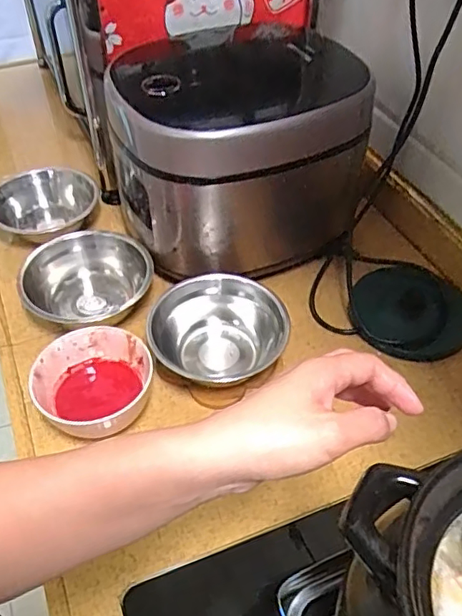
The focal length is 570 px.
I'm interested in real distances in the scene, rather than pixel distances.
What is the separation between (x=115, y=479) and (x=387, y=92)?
759 mm

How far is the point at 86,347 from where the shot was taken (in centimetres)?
60.2

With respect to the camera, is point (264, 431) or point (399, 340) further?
point (399, 340)

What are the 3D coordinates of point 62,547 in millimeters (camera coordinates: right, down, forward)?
(-84, 119, 276)

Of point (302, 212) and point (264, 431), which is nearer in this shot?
point (264, 431)

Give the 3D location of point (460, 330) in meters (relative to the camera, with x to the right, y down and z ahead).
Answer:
(0.270, 0.027, 0.673)

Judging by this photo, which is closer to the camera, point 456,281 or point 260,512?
point 260,512

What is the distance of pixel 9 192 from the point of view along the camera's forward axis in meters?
0.821

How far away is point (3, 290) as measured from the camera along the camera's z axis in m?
0.726

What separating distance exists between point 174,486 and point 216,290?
39.5 cm

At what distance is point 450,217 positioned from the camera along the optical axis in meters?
0.737

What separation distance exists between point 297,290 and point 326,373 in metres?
0.430

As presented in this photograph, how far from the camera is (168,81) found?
649 millimetres

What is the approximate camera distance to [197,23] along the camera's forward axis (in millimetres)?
770

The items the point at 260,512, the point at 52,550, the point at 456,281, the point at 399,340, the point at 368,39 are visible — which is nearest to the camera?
the point at 52,550

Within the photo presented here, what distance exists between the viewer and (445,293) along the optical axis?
71.0 cm

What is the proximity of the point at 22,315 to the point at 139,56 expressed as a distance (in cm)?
36.8

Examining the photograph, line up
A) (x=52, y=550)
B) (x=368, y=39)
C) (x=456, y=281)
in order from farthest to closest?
(x=368, y=39)
(x=456, y=281)
(x=52, y=550)

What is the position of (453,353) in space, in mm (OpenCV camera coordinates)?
(255, 52, 655)

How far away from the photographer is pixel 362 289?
2.345 feet

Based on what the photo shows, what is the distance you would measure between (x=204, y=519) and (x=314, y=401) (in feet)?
0.907

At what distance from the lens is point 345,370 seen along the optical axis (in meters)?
0.308

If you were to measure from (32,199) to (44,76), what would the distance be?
22.15 inches
